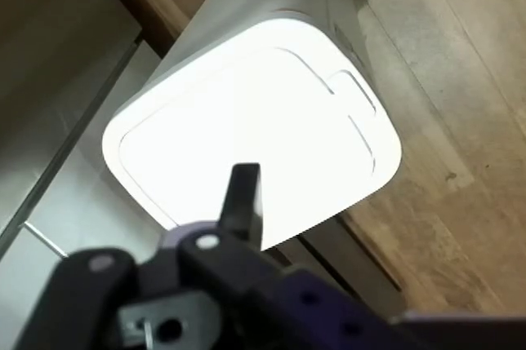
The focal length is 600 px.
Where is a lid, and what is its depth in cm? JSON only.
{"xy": [248, 105], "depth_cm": 80.7}
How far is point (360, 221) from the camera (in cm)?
166.1
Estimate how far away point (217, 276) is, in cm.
10.5
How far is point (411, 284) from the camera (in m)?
1.779
